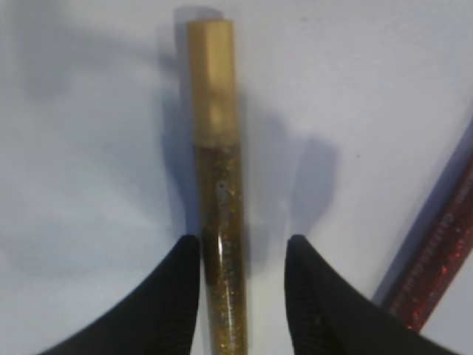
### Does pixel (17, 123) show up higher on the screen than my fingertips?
Yes.

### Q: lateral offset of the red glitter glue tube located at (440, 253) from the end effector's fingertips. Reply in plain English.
I'd say 2.7in right.

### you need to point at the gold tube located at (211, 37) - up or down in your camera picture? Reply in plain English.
It's up.

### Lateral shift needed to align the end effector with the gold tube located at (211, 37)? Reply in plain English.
About 0.3in left.

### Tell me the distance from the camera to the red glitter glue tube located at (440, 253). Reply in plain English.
5.0in or so.

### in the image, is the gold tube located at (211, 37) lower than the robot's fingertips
No.

